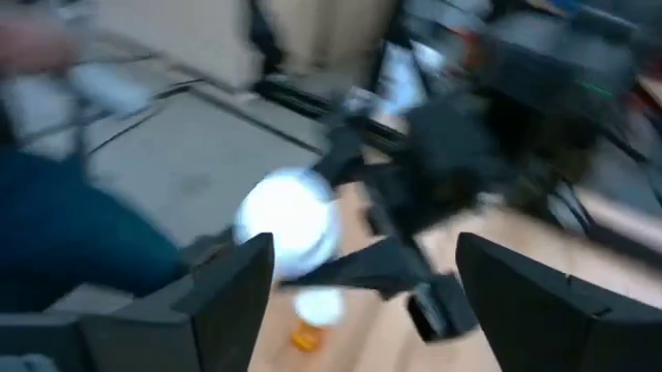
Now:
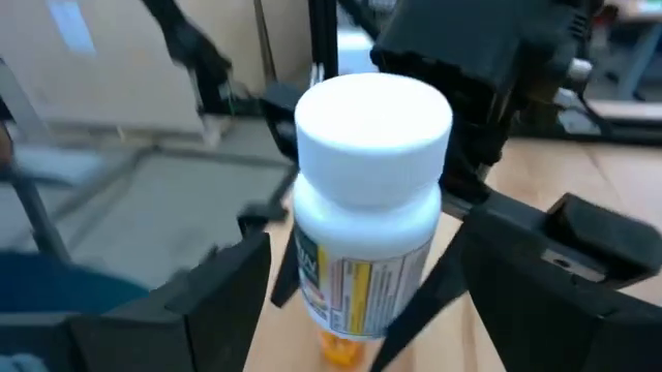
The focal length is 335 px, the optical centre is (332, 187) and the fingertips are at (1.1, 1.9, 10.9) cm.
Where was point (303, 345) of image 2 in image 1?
[276, 325]
